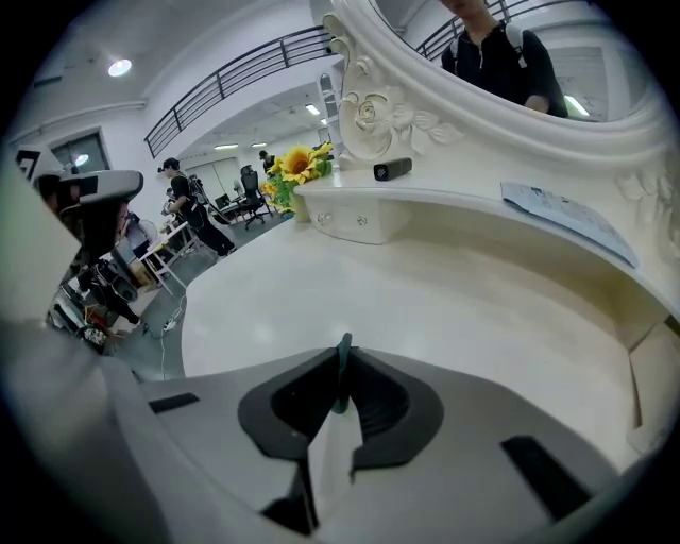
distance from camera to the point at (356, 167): 29.4 centimetres
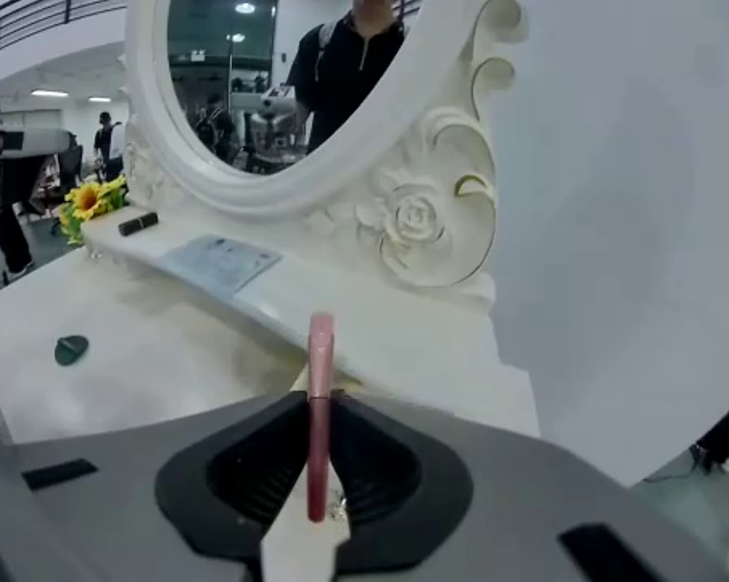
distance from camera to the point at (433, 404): 18.8 centimetres
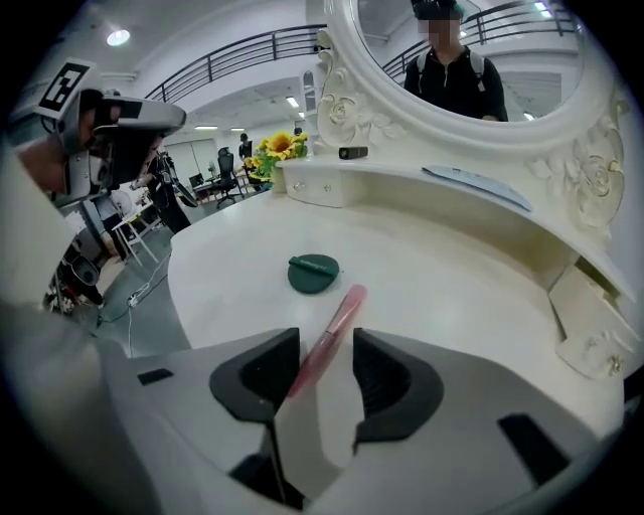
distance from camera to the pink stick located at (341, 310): 13.2 centimetres
